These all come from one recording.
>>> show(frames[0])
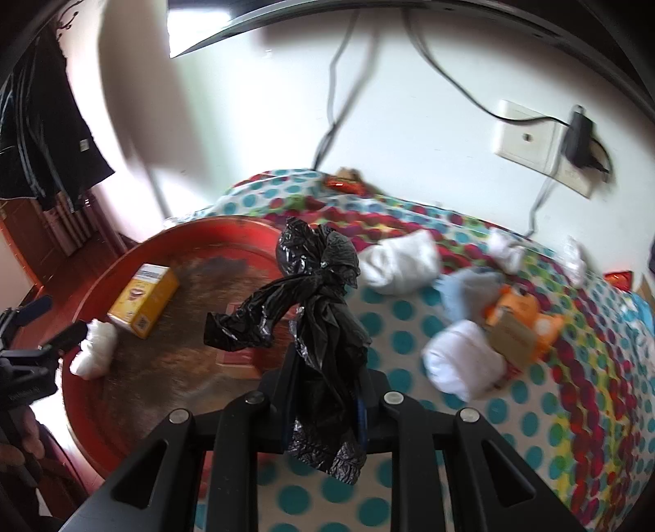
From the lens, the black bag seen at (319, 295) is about 11 cm away.
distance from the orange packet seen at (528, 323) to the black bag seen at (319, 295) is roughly 20 cm
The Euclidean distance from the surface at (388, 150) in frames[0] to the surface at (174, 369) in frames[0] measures 41 cm.
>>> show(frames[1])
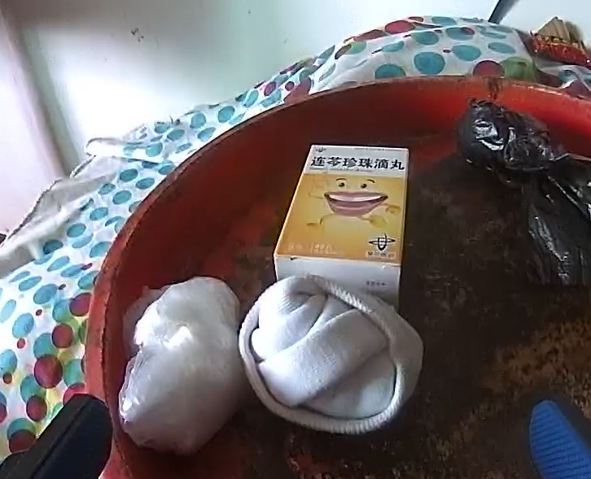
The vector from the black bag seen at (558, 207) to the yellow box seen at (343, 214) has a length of 10 cm.
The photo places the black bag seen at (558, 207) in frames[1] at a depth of 21 cm.
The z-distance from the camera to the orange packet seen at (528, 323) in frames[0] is 17 cm.
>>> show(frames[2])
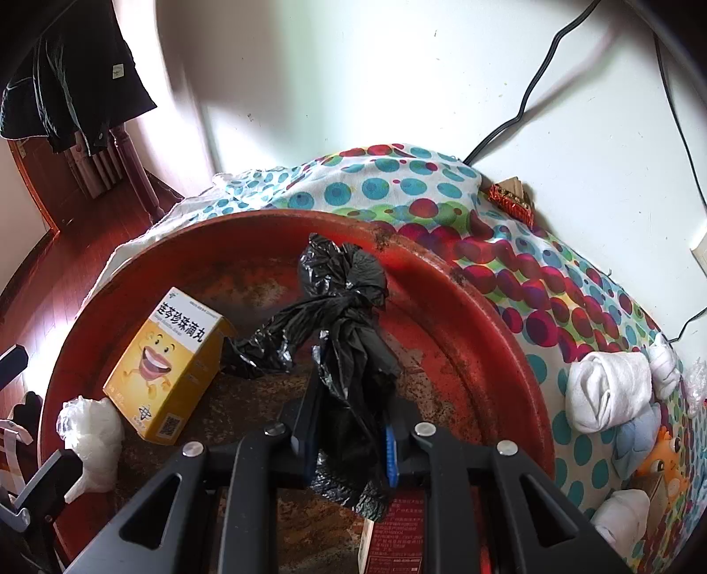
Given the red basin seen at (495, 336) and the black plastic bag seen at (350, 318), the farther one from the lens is the red basin.
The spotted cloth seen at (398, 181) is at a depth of 23 cm.
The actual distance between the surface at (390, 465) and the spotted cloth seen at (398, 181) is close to 23 cm.
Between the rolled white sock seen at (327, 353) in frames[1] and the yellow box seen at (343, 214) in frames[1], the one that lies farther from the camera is the yellow box.
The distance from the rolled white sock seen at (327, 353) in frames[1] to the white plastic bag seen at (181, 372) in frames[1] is 5 cm.
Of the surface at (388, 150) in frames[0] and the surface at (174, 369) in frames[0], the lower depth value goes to the surface at (174, 369) in frames[0].
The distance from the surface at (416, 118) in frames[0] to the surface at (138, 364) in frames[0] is 47 cm.
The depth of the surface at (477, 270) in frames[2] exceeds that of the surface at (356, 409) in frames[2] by 11 cm.
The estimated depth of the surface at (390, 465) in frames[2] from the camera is 7 cm.
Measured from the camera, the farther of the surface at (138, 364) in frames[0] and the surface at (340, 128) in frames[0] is the surface at (340, 128) in frames[0].
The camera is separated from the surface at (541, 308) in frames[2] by 18 cm.
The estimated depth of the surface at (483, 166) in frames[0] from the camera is 28 cm.
